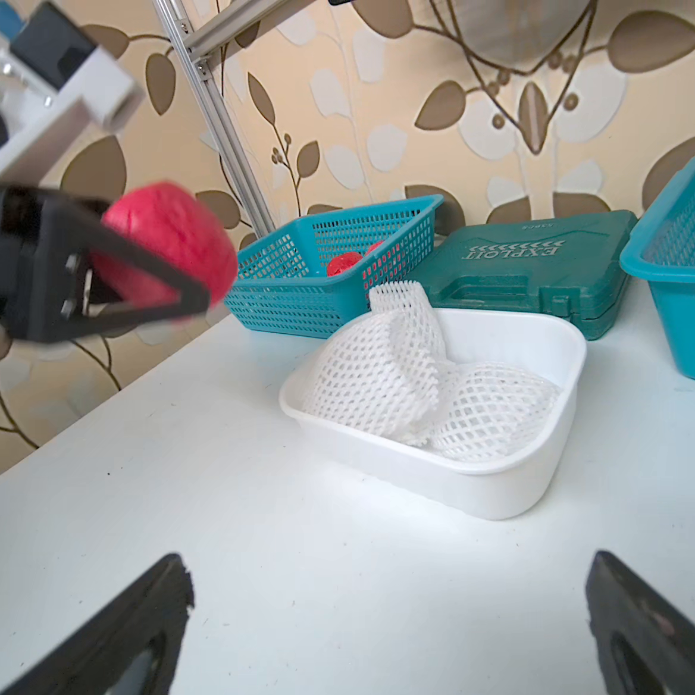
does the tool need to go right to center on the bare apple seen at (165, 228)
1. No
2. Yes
1
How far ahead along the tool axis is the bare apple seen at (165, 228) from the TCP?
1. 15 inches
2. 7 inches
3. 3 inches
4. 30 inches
2
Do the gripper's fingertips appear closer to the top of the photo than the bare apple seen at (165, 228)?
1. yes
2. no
2
